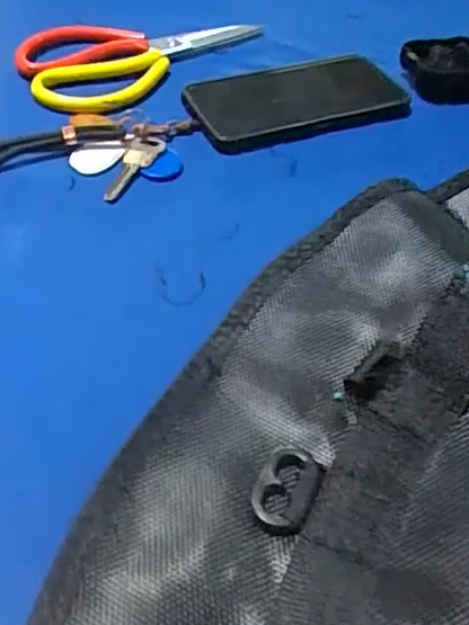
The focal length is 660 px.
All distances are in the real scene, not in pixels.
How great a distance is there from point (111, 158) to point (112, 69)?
105mm

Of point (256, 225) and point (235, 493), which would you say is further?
point (256, 225)

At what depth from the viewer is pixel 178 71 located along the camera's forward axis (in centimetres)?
52.8

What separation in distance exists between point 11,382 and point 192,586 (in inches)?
11.33

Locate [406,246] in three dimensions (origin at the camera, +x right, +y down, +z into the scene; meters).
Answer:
(0.098, -0.038, 0.381)

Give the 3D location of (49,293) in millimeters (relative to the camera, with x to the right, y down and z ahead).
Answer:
(-137, -14, 483)

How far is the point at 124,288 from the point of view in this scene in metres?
0.476

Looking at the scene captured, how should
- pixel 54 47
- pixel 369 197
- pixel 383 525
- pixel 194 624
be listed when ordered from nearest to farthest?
pixel 194 624, pixel 383 525, pixel 369 197, pixel 54 47

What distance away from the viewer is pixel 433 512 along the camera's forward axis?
0.996 feet

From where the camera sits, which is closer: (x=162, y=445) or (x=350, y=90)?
(x=162, y=445)

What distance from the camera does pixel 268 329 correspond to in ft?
1.178

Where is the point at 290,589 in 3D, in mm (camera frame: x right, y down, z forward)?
(22, 112, 277)

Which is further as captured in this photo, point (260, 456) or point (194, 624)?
point (260, 456)

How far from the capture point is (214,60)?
547 mm

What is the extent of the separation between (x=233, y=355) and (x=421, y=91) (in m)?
0.309

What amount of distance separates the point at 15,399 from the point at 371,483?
312mm

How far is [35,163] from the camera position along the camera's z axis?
1.436 feet

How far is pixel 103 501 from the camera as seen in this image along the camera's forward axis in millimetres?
292

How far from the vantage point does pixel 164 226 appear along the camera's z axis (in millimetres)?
445

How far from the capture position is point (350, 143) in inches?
19.31

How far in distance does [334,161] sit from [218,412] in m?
0.233

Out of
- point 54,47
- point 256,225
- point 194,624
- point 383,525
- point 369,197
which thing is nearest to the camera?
point 194,624

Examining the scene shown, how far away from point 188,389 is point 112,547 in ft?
0.280
